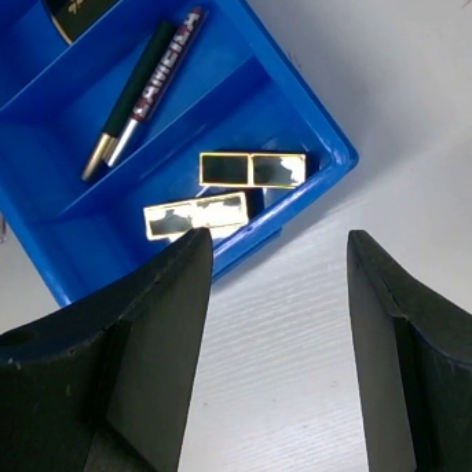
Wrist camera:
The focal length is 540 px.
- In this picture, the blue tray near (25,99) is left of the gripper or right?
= left
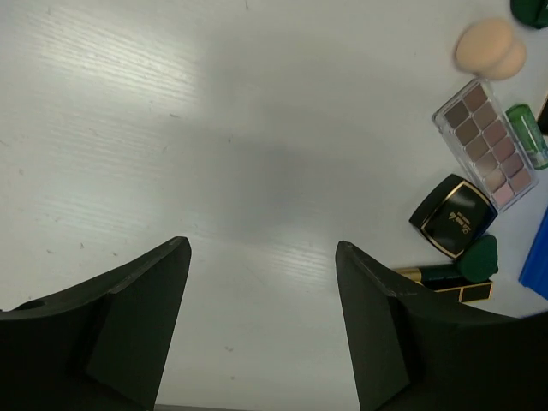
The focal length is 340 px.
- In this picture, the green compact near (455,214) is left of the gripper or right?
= right
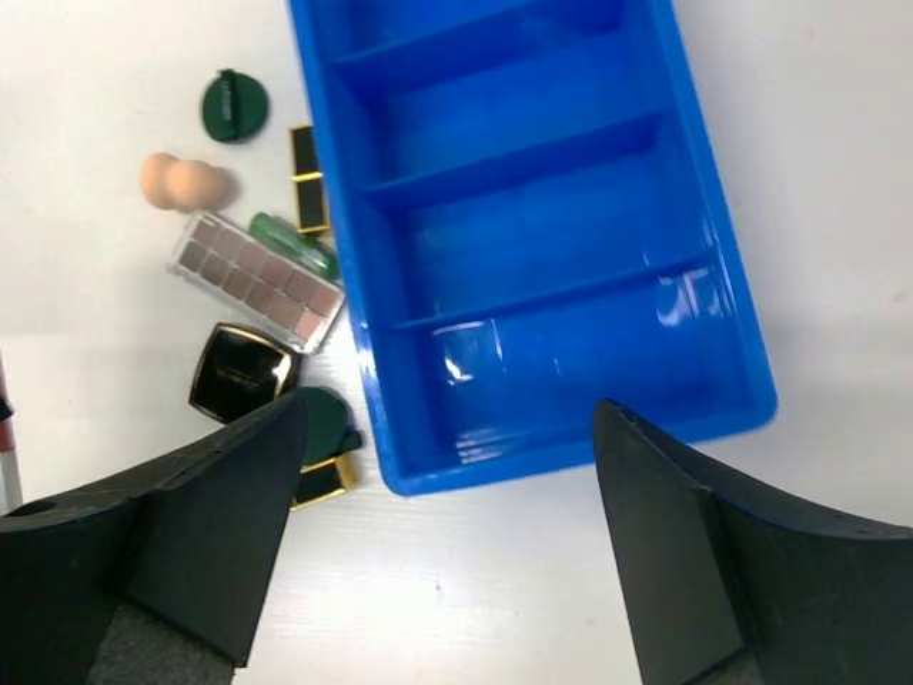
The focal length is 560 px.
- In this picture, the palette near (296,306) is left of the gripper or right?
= left
